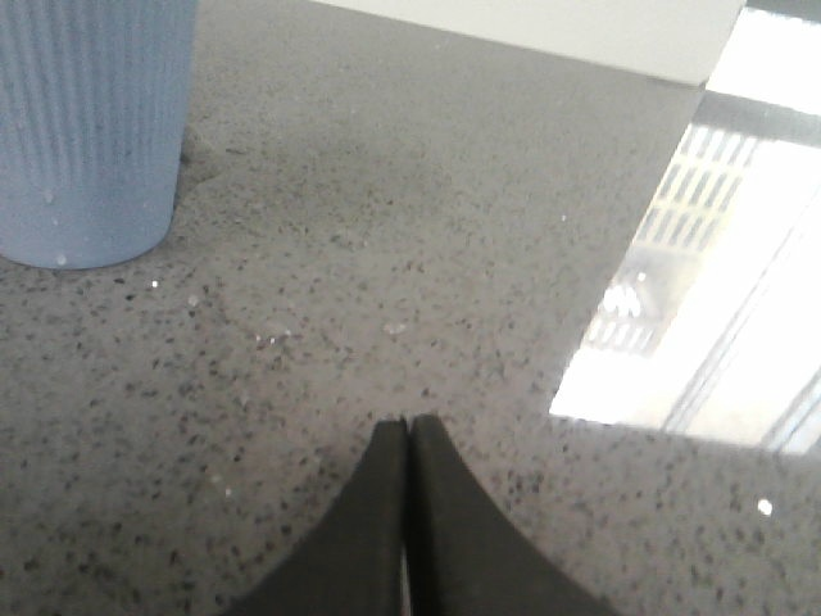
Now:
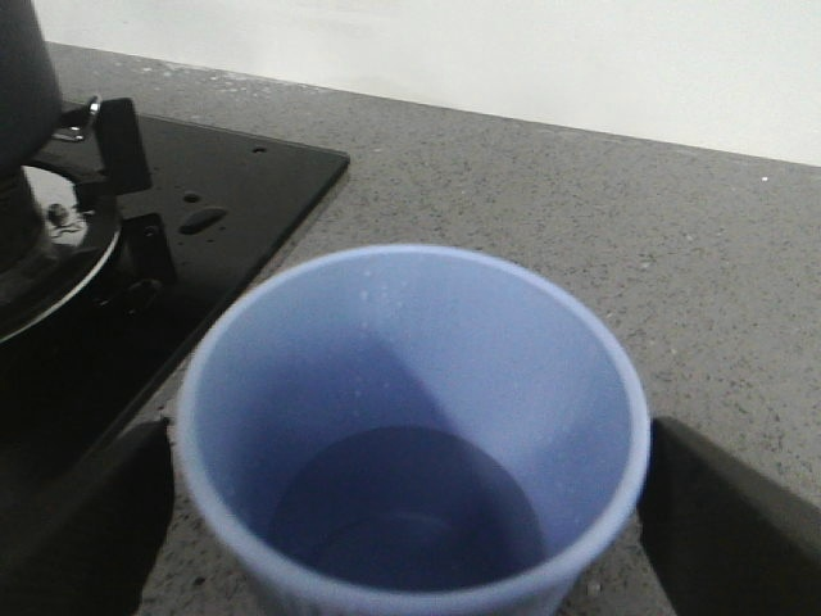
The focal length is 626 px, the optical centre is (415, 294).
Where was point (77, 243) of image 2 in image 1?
out of view
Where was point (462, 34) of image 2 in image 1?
out of view
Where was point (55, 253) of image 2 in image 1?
out of view
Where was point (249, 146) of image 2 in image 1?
out of view
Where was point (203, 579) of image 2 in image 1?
out of view
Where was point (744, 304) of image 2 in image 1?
[423, 102]
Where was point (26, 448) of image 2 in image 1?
out of view
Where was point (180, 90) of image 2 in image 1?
out of view
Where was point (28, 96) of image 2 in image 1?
out of view
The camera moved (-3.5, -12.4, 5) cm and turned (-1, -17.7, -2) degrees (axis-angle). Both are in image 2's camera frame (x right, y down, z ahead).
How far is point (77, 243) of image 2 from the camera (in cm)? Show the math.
Same point in image 1: out of view, so can't triangulate
Depth: about 30.2 cm
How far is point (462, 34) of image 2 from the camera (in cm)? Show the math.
Same point in image 1: out of view, so can't triangulate
Depth: about 42.6 cm
